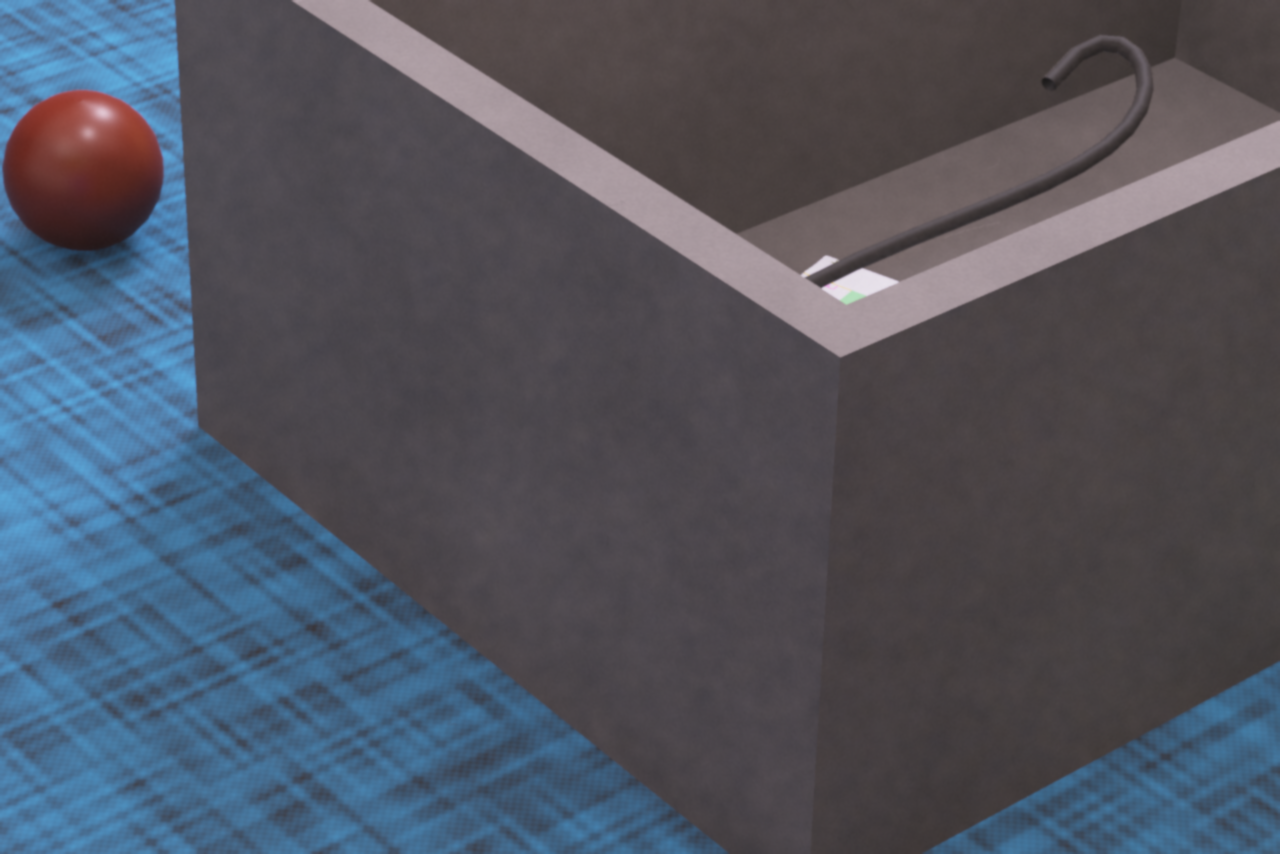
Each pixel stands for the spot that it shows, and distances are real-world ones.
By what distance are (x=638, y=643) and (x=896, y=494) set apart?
75 mm

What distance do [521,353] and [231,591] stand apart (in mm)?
102

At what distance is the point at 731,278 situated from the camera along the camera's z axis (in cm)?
61.7

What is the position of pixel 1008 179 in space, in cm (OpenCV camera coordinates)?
(8.9, -6.0, 88.2)

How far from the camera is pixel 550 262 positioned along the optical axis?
2.156 feet

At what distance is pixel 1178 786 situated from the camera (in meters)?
0.70

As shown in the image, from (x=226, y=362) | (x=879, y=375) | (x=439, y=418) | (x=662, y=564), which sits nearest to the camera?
(x=879, y=375)

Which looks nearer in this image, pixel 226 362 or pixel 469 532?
pixel 469 532

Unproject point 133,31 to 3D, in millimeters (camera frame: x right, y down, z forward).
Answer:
(-130, -102, 942)

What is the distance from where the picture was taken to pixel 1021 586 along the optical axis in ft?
2.17

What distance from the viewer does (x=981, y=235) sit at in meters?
0.86

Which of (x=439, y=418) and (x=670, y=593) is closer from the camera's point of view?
(x=670, y=593)

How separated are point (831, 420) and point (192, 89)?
0.20m

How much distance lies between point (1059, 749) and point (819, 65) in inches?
8.54

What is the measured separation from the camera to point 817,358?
0.60 metres

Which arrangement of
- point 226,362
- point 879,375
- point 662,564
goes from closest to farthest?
point 879,375, point 662,564, point 226,362

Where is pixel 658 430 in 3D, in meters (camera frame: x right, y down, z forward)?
(0.003, 0.001, 0.648)

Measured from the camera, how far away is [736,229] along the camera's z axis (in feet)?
2.81

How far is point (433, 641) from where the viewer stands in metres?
0.73

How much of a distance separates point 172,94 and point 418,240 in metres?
0.24

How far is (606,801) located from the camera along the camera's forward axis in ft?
2.26

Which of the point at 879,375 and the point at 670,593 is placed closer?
the point at 879,375

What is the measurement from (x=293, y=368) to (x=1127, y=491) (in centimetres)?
18.0
